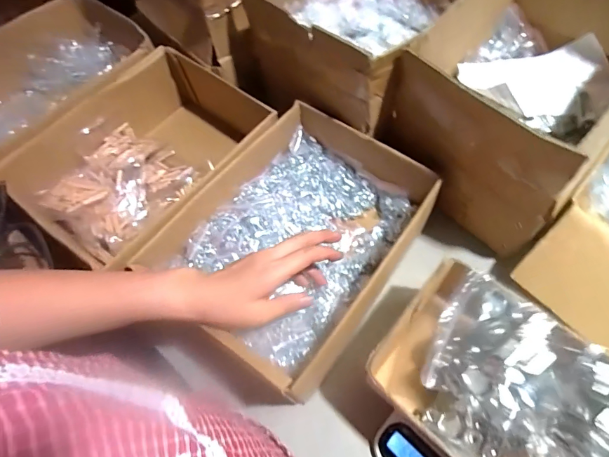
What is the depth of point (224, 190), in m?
0.47
